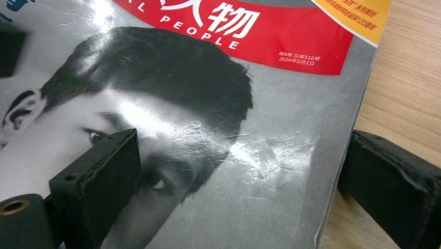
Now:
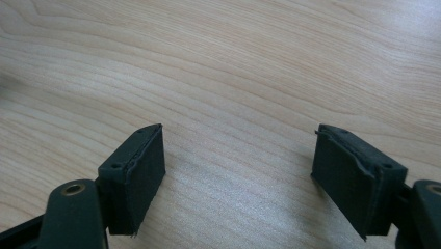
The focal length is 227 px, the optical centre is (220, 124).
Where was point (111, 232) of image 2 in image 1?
on the gripper
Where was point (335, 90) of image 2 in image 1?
out of view
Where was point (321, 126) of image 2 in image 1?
on the gripper
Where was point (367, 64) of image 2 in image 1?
out of view
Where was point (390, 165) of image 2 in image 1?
on the gripper
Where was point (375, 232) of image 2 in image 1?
on the gripper
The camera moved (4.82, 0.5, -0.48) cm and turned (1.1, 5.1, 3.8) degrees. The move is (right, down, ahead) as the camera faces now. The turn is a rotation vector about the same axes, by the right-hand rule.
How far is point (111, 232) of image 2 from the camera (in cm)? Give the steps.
Same point in image 1: it moves with the camera, so can't triangulate
Depth by eye ≈ 6.5 cm
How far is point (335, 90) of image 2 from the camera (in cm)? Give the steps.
Same point in image 1: out of view, so can't triangulate
Depth by eye ≈ 12.8 cm
